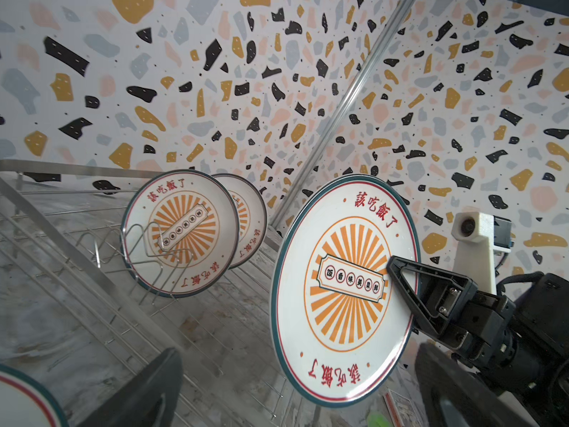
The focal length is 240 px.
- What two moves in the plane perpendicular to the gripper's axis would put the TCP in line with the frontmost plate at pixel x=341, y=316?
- 1.6in to the right and 2.8in down
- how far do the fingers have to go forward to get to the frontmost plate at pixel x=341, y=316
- 3.5in
